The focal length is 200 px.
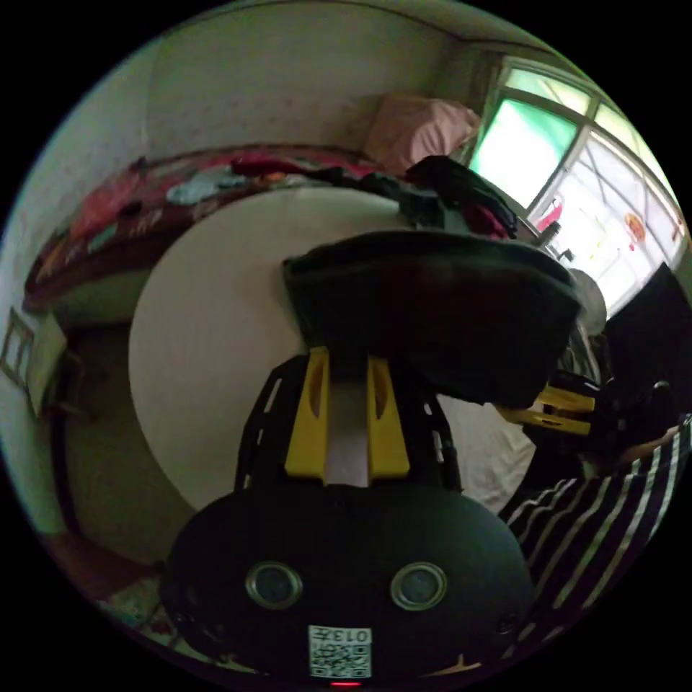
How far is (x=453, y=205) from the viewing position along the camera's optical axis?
57.7 cm

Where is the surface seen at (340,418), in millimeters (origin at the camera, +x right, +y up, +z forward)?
(-15, -129, 379)

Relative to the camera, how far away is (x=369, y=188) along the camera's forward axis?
0.987 metres

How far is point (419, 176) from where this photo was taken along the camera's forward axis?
0.603m

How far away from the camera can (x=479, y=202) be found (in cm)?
53.6

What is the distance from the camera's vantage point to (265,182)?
823mm

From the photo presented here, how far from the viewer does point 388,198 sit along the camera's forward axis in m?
0.989

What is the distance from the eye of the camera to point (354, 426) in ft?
1.244

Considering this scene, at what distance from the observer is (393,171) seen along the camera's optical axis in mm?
1691

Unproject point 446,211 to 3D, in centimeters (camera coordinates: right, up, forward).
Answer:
(36.7, 52.3, 60.1)

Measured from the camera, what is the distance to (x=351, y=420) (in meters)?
0.382
